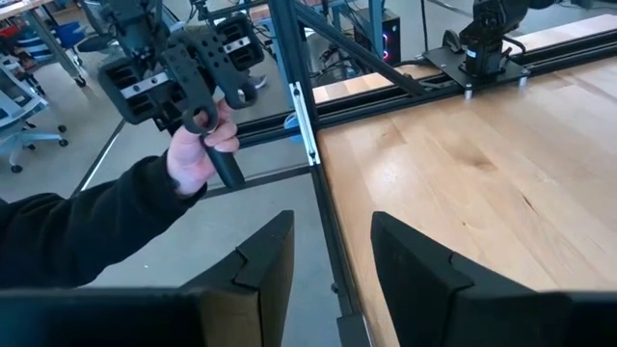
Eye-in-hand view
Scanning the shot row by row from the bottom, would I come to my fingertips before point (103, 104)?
Yes
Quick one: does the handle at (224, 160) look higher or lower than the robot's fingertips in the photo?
Higher
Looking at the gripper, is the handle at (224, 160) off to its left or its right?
Left
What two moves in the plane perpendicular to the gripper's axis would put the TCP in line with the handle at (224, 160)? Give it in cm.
9 cm left / 4 cm down
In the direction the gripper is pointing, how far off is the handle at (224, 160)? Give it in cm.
Approximately 20 cm
